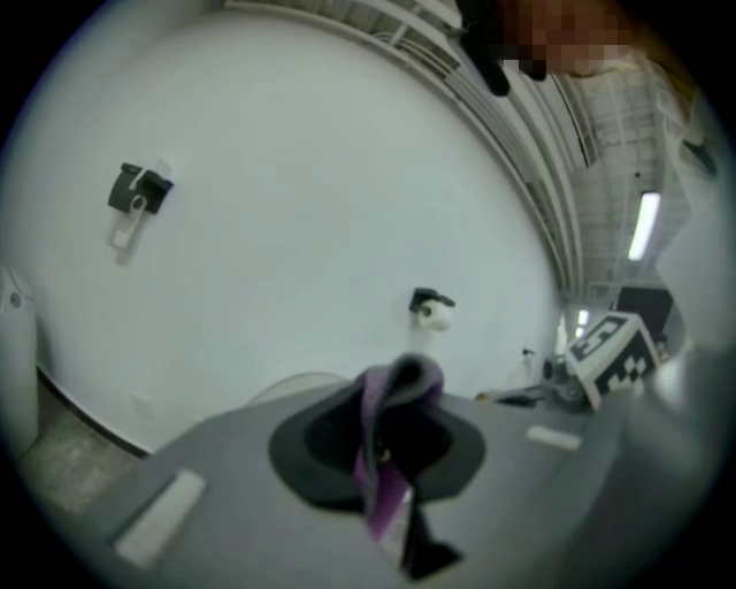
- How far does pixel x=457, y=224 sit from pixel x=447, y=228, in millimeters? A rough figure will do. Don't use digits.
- eighty-four millimetres
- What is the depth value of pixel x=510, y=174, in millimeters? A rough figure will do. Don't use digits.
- one thousand seventy-eight millimetres
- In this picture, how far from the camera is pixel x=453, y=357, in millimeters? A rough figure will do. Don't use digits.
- eight hundred thirty-four millimetres
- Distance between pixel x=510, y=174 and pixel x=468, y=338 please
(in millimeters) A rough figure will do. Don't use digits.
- one thousand four hundred ninety millimetres
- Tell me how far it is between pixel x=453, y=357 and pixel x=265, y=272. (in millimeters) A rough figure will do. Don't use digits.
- nine hundred twenty-eight millimetres
